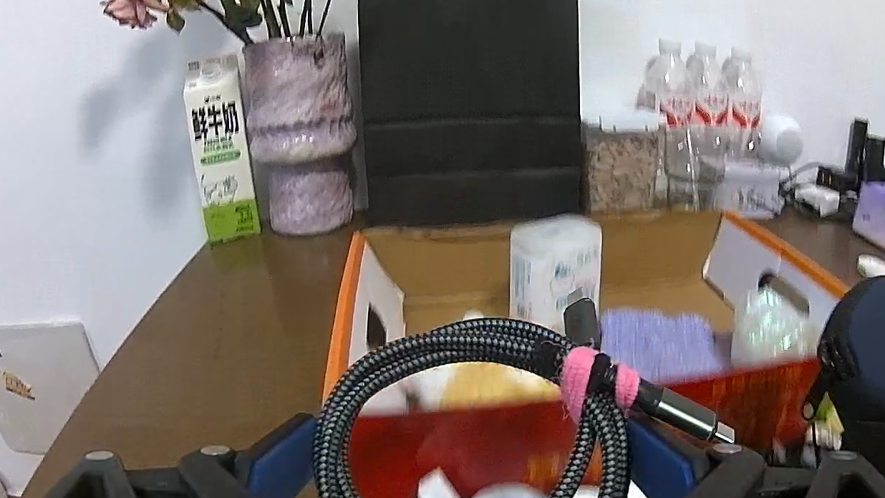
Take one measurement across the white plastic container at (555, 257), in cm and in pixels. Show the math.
Actual size: about 6.7 cm
Opposite edges: (510, 274), (600, 274)
Apparent size = 600 - 510 = 90 px
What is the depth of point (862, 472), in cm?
7.6
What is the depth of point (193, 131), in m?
0.580
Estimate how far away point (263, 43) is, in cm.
53.0
